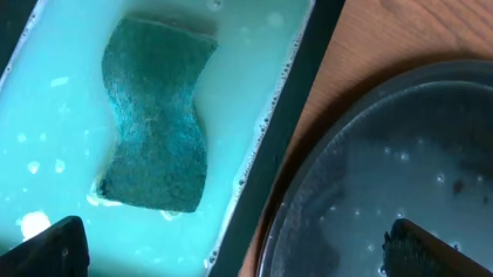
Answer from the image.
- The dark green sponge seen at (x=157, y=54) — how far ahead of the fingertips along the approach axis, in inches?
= 5.9
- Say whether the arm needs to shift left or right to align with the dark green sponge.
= left
